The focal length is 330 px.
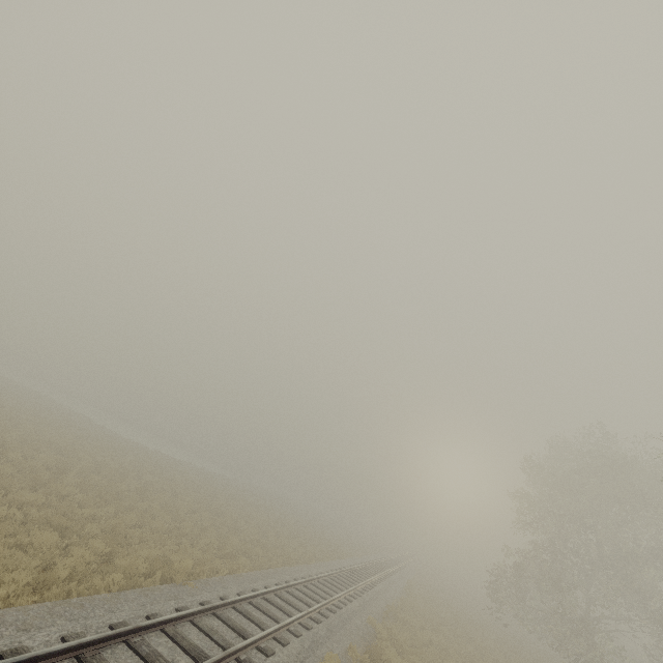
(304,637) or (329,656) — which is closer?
(329,656)

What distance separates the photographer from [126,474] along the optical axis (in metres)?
21.4

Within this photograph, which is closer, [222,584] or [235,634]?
[235,634]

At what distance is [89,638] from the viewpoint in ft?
20.0

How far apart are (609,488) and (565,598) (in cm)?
776

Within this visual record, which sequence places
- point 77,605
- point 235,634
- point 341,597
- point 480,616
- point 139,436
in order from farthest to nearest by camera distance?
point 139,436 > point 480,616 > point 341,597 > point 235,634 > point 77,605

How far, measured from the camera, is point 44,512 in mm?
11656

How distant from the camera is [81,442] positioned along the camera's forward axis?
24.9 m

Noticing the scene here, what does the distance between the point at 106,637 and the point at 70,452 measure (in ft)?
63.2

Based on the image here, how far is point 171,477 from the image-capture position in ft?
94.2

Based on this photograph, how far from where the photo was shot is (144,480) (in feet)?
75.3

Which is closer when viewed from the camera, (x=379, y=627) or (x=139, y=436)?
(x=379, y=627)

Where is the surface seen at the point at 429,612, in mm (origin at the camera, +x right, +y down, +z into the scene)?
(6995, 20097, 23688)

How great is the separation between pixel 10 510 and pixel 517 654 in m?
31.7

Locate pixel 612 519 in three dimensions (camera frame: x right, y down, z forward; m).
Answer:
(19.85, 13.27, 23.39)

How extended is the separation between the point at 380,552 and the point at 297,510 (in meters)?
13.5

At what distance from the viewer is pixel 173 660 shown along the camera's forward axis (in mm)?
6910

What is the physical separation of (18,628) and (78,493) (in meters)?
9.85

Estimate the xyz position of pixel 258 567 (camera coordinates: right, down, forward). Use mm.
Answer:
(-3697, 11930, 16781)

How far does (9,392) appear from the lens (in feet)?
108

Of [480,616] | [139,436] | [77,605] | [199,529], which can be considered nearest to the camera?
[77,605]
